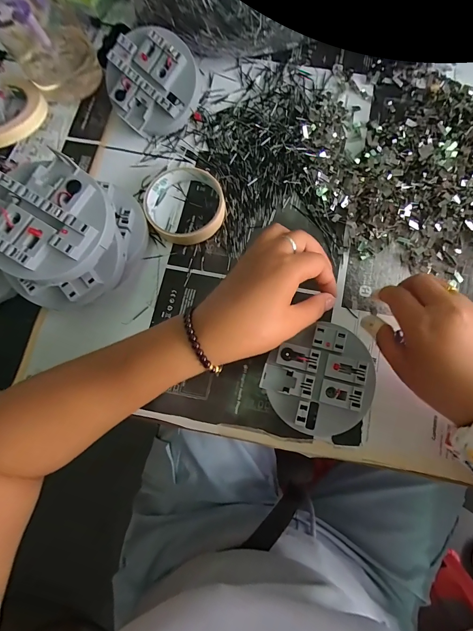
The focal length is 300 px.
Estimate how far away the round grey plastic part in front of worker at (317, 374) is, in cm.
28.8
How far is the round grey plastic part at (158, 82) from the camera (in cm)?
34.0
